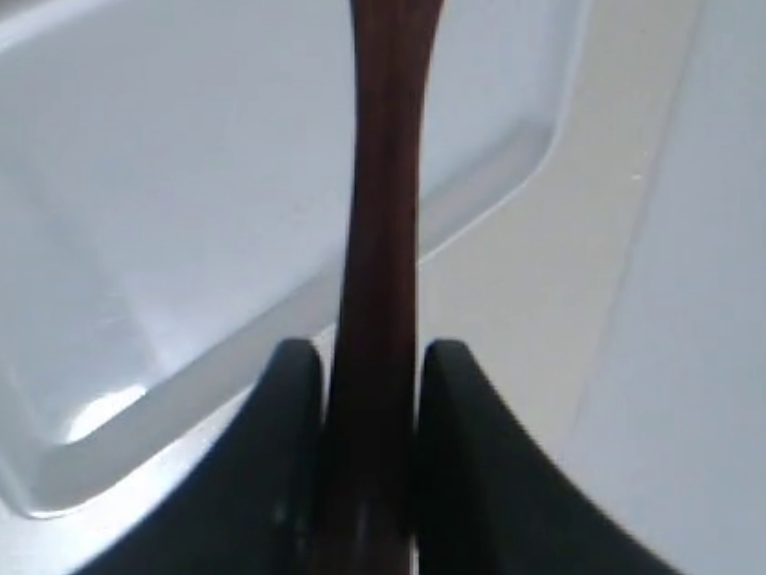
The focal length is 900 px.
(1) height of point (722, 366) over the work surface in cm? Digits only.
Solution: 8.8
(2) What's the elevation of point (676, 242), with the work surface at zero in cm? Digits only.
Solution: 3.0
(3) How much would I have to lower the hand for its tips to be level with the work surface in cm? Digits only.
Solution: 12.9
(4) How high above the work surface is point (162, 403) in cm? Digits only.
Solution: 0.0
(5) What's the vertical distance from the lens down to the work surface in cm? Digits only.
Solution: 17.5
